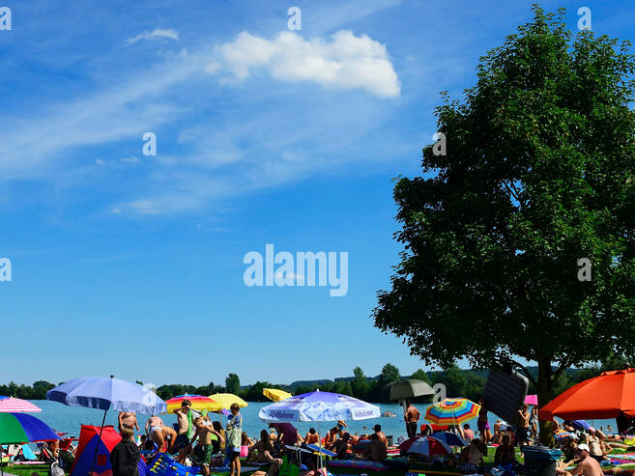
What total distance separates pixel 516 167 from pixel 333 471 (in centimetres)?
1086

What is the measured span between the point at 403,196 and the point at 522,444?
933cm

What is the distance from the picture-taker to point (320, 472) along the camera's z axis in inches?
678

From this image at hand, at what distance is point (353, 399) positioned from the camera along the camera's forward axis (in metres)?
19.6

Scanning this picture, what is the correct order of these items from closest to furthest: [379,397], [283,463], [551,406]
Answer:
[551,406]
[283,463]
[379,397]

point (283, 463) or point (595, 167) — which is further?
point (595, 167)

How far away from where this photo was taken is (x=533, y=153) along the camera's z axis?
2315cm

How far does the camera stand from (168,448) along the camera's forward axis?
69.2 feet

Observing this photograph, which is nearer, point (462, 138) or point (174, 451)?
point (174, 451)

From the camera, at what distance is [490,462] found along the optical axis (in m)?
24.2

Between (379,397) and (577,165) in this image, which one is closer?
(577,165)

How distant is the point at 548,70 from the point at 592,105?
1.78 meters

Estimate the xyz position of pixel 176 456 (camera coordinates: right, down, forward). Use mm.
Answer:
(-4028, 6234, 20730)

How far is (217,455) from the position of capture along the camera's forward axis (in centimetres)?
2222

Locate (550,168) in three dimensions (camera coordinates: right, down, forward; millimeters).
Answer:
(6951, -2026, 22908)

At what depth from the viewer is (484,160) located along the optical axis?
23978 millimetres

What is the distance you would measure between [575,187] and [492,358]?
5898 millimetres

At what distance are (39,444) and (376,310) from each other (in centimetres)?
1372

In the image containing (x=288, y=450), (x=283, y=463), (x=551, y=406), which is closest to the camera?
(x=551, y=406)

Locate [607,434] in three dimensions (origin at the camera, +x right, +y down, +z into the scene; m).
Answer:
(12.40, 8.46, 31.67)

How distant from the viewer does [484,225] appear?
23.6 metres

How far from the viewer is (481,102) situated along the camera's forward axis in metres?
24.8

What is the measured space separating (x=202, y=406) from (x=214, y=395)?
1.65 meters
